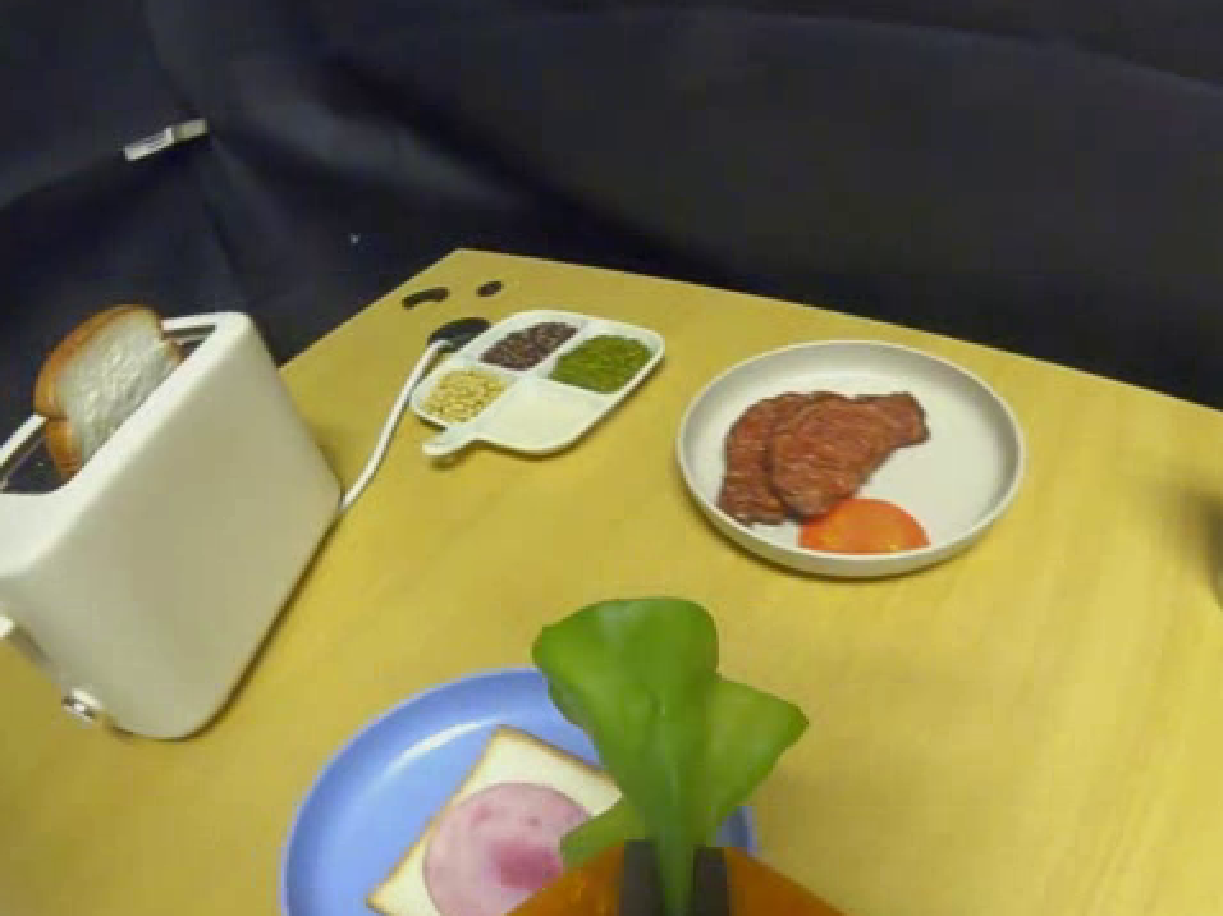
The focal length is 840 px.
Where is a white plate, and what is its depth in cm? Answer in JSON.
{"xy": [942, 477], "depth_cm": 47.4}
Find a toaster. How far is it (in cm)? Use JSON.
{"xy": [124, 566], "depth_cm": 32.5}
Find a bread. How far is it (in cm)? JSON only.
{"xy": [113, 362], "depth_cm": 33.7}
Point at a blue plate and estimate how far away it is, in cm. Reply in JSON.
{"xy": [374, 797], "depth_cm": 33.6}
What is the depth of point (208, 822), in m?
0.352
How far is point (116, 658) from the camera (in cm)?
33.2
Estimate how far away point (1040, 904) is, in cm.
29.0
